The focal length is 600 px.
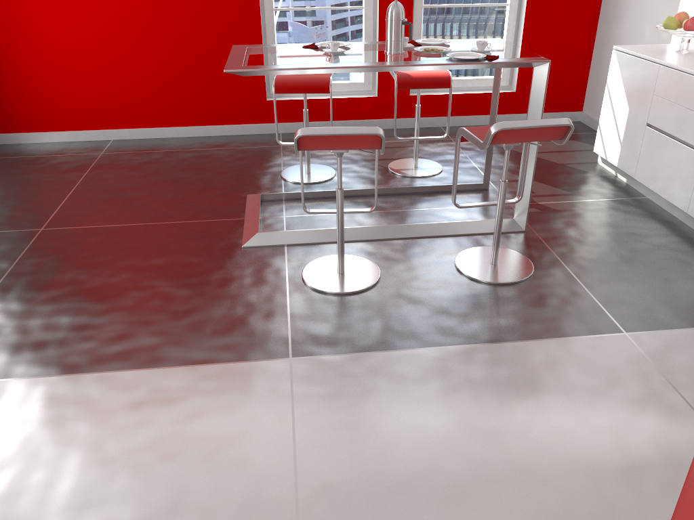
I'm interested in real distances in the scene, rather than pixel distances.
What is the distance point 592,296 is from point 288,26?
142 inches

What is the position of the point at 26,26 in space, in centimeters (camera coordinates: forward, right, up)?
(489, -261, 191)

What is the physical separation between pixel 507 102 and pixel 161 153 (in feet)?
10.4

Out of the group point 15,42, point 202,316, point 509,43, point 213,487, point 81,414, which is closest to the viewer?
point 213,487

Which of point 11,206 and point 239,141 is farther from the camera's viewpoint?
point 239,141

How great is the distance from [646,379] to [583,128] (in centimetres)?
372

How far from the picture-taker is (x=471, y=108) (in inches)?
221

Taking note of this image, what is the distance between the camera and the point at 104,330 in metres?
2.75

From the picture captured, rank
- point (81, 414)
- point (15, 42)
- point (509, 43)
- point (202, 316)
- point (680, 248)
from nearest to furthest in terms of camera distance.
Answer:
point (81, 414) < point (202, 316) < point (680, 248) < point (509, 43) < point (15, 42)

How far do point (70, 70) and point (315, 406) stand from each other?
13.7ft

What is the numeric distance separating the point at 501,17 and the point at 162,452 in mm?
4806

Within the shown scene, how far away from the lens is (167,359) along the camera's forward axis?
2.56 meters

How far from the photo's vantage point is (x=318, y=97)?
5.47 metres

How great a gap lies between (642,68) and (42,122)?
4798mm

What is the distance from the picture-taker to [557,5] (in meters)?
5.27

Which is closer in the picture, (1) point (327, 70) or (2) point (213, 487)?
(2) point (213, 487)

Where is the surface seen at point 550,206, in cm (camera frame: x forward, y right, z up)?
(397, 135, 36)

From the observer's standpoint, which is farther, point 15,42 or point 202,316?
point 15,42

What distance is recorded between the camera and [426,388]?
7.81ft

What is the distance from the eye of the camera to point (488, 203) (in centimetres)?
327

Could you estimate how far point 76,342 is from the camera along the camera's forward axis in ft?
8.78

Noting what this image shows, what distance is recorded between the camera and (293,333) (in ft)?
8.93

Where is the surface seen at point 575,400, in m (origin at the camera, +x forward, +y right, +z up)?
(2.31, 0.88, -0.54)
